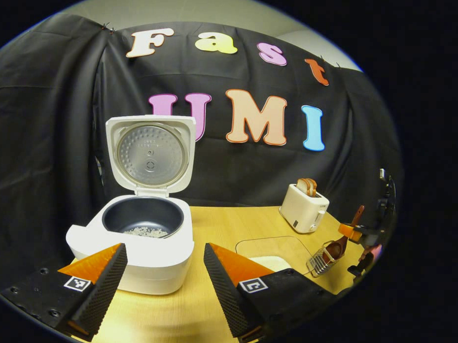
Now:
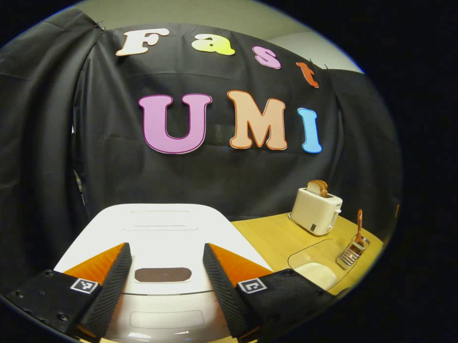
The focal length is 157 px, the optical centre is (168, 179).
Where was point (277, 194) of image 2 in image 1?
[274, 186]
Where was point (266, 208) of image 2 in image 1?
[262, 199]
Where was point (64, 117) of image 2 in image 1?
[86, 113]
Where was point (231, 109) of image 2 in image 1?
[230, 107]
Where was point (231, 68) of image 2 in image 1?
[233, 66]
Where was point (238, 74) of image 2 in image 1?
[240, 72]
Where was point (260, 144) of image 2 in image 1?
[256, 139]
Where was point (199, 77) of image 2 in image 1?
[201, 77]
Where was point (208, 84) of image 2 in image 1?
[209, 83]
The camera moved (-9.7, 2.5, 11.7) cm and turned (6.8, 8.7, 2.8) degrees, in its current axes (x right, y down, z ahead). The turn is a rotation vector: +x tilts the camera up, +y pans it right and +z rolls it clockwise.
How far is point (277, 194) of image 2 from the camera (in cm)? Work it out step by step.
Same point in image 1: (274, 186)
Lens distortion: too large to triangulate
Depth ~ 65.4 cm
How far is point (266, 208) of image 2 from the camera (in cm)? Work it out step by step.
Same point in image 1: (262, 199)
Lens distortion: too large to triangulate
Depth ~ 67.4 cm
